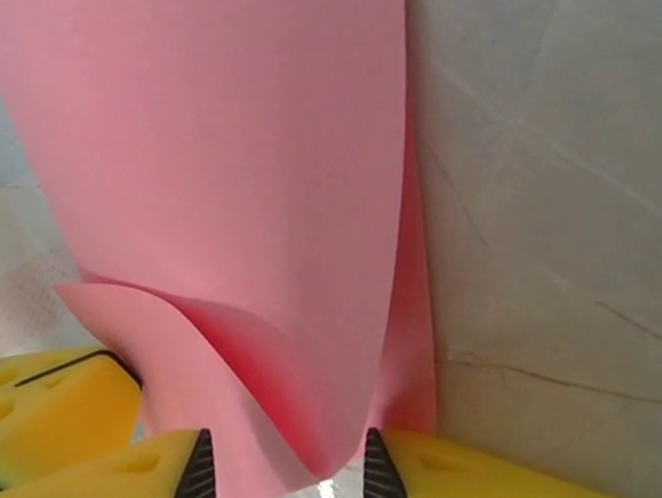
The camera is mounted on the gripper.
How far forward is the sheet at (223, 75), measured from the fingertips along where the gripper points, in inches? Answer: I'd say 0.6 in.
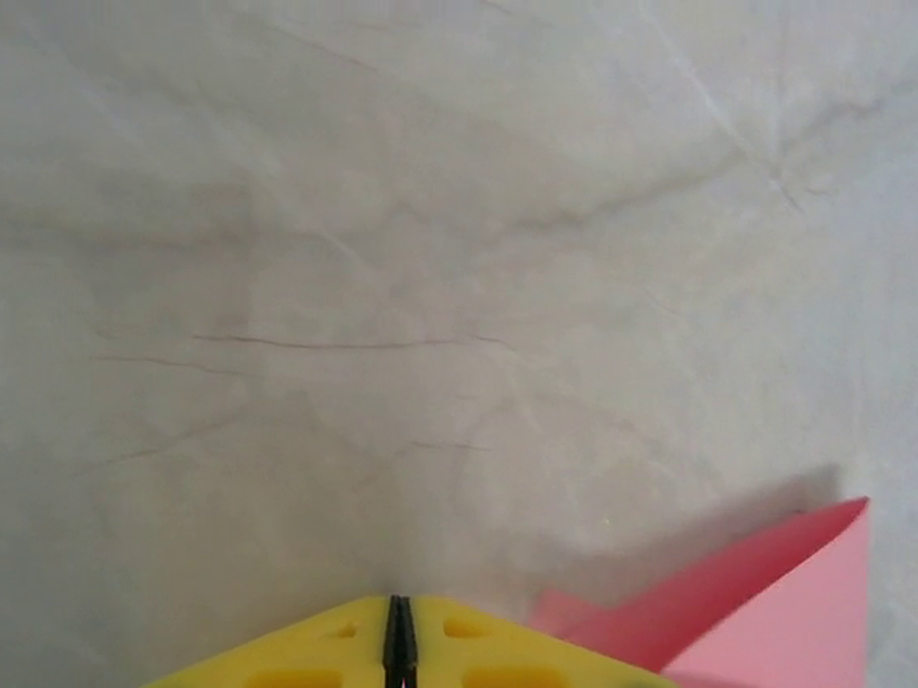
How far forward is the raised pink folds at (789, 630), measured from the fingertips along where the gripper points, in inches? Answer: I'd say 0.7 in.
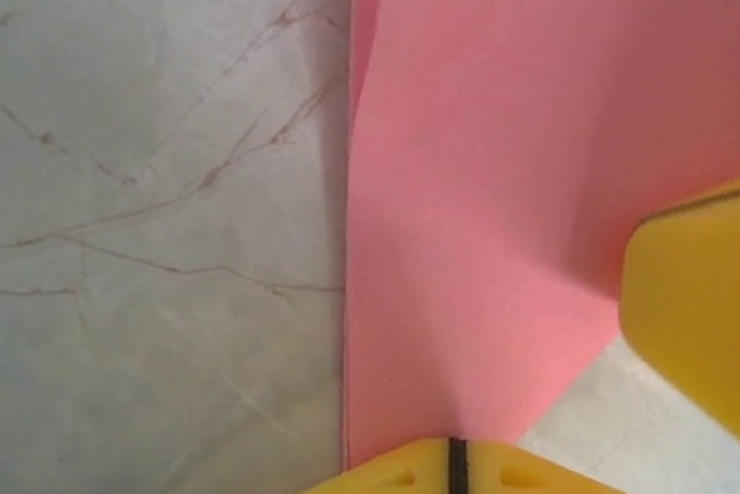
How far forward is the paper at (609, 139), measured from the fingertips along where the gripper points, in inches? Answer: I'd say 0.9 in.
